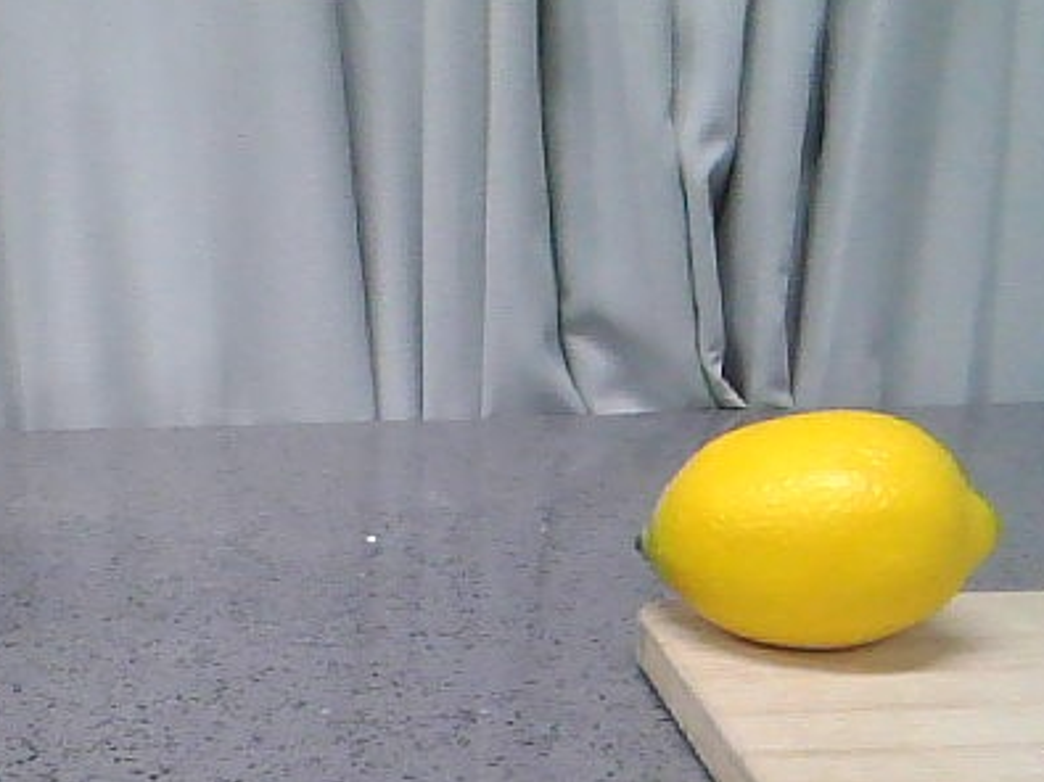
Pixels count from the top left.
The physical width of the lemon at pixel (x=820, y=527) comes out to 75 mm.
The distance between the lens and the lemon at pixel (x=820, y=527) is 343 mm.
